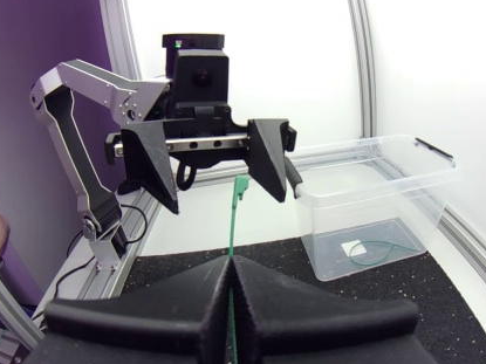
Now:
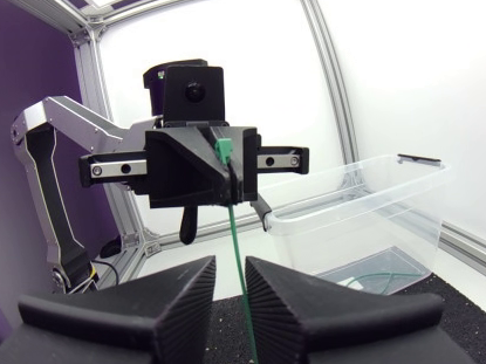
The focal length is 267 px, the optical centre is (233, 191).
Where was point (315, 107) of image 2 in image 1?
[341, 66]
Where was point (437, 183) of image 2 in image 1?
[446, 179]
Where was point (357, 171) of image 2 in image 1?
[376, 145]
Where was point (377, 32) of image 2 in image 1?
[415, 13]
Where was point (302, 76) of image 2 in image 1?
[332, 35]
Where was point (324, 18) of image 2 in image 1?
out of view
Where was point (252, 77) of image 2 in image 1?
[282, 30]
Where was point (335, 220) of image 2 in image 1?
[355, 199]
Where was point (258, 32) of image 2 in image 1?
out of view
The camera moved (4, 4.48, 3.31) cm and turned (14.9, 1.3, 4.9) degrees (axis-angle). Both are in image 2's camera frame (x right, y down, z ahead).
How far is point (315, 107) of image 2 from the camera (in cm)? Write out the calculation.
In image 1: (341, 66)
Lens distortion: too large to triangulate
Depth ≈ 78.0 cm
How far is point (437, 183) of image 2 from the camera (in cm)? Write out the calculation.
In image 1: (446, 179)
Lens distortion: too large to triangulate
Depth ≈ 26.7 cm
